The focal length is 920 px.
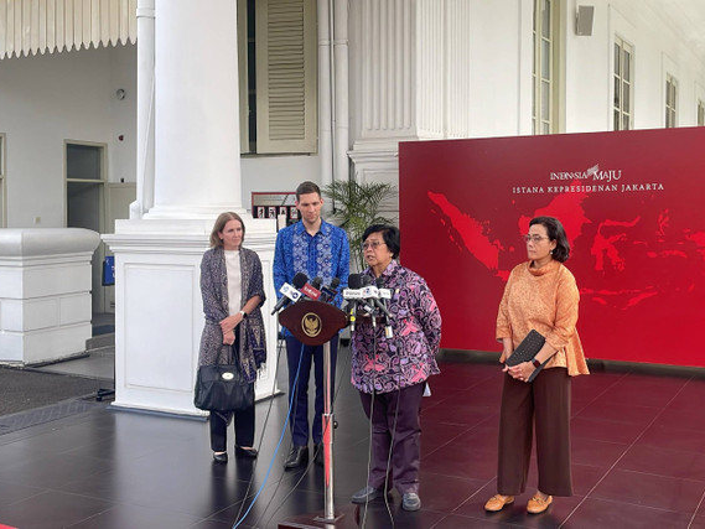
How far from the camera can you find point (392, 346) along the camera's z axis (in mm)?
4189

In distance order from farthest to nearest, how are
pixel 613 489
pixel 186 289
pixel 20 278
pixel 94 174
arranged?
pixel 94 174, pixel 20 278, pixel 186 289, pixel 613 489

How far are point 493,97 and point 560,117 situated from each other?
8.45 ft

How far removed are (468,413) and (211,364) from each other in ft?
6.89

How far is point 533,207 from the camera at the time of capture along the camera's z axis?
791cm

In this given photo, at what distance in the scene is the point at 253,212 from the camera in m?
9.75

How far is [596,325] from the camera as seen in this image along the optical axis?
25.7ft

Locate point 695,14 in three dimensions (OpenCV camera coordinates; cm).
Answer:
(690, -503, 1828)

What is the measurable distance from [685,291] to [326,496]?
180 inches

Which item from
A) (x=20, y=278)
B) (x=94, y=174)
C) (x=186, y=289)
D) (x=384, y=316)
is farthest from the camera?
(x=94, y=174)

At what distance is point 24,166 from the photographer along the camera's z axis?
11729 mm

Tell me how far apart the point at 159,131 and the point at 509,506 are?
3648 mm

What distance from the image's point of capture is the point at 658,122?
711 inches

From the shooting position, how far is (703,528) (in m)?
4.05

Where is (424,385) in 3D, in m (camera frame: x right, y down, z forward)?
(0.34, 0.57, 4.30)

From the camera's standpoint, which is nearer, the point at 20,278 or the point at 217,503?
the point at 217,503

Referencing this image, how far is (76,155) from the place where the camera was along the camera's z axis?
40.9 feet

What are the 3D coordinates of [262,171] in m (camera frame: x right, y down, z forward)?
(-0.96, -0.99, 9.78)

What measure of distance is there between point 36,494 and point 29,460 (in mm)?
694

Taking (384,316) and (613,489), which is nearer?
(384,316)

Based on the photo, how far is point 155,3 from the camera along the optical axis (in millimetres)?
6858

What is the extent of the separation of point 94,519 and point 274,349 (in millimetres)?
2718
